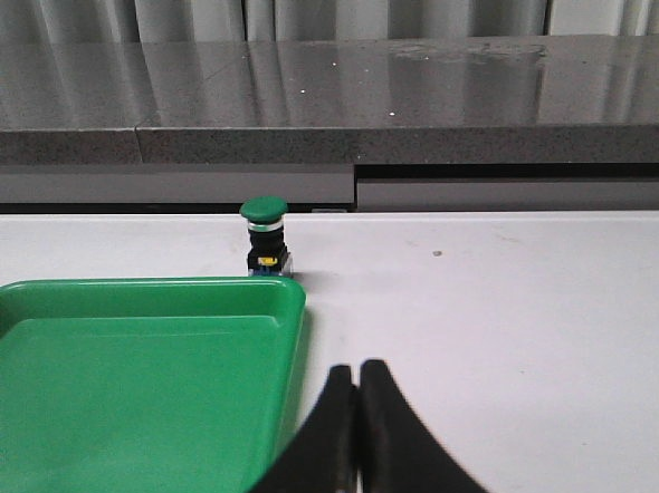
Only counting the approach direction, the green button is forward of the fingertip plane by 0.324 m.
Relative to the gripper, the green button is on the left.
